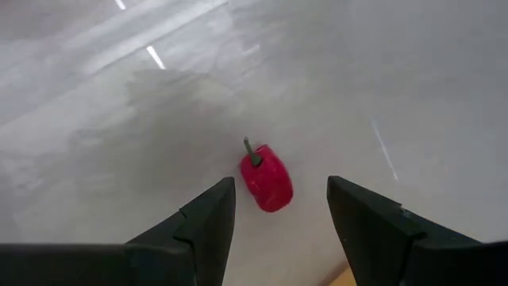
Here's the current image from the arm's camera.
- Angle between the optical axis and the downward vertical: 22°
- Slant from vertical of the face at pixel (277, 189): 83°
